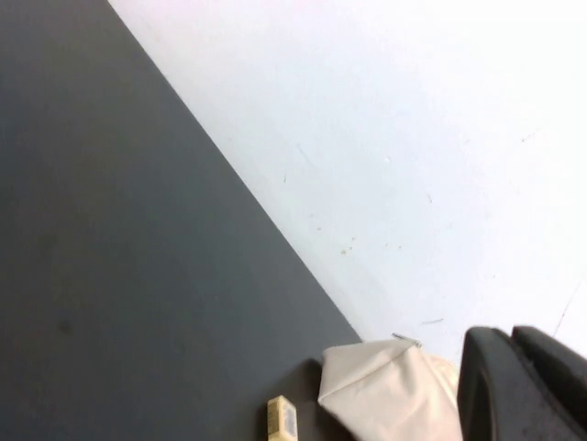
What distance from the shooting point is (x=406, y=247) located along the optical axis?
0.601 meters

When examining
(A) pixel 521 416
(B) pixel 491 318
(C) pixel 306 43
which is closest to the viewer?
(A) pixel 521 416

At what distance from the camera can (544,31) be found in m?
0.485

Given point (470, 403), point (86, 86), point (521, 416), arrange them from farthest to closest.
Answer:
point (86, 86)
point (470, 403)
point (521, 416)

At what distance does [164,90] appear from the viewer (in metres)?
0.470

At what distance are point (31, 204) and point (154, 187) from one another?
4.64 inches

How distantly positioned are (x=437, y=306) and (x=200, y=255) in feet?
1.135

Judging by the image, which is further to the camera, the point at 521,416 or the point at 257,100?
the point at 257,100

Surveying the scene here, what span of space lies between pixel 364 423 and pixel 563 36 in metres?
0.369

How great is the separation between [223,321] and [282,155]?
0.724ft

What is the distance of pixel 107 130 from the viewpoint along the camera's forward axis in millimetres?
355

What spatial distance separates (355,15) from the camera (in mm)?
485

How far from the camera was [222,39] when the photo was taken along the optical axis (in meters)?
0.495

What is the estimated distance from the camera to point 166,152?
420mm

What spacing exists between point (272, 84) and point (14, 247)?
32.4 cm

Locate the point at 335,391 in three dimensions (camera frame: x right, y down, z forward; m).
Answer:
(0.036, 0.129, 0.454)

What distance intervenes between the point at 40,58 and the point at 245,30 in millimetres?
211

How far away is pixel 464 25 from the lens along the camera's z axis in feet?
1.593

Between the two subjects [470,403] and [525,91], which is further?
[525,91]

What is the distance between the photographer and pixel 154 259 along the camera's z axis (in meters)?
0.337

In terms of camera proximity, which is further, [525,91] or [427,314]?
[427,314]

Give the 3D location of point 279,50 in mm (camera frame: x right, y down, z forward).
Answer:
(-10, -163, 500)

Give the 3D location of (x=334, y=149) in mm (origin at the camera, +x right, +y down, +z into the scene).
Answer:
(43, -82, 546)
